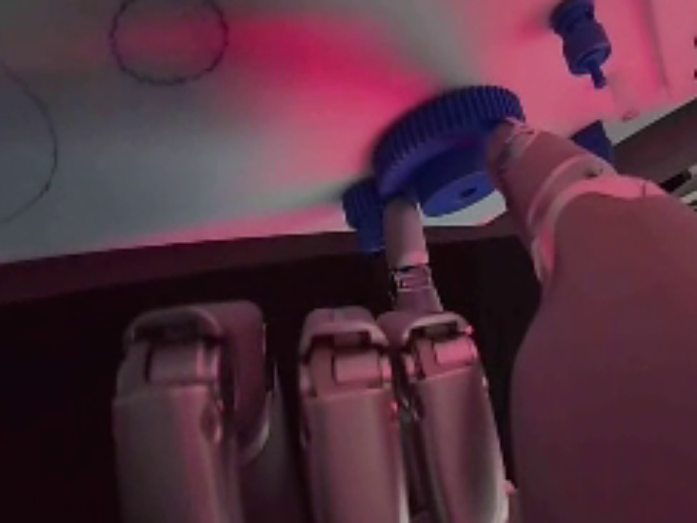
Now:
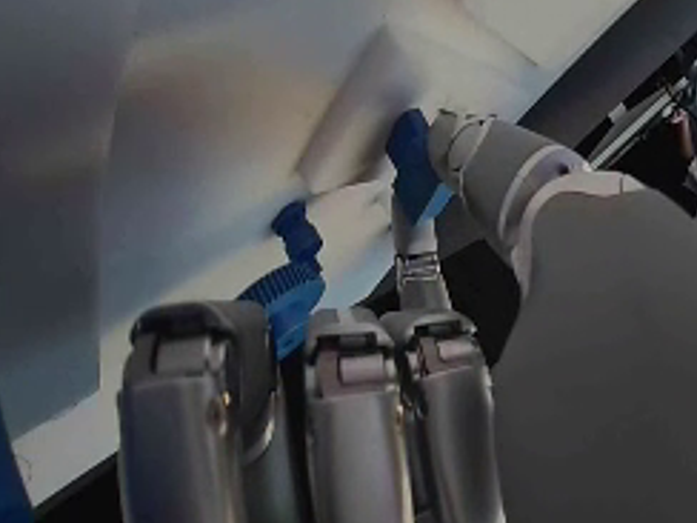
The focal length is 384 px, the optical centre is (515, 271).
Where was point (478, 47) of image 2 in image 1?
out of view
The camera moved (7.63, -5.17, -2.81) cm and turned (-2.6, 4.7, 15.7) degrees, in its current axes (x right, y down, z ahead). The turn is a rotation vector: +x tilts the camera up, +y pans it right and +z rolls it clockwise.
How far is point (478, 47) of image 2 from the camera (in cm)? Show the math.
Same point in image 1: out of view, so can't triangulate
Depth by eye: about 13.3 cm
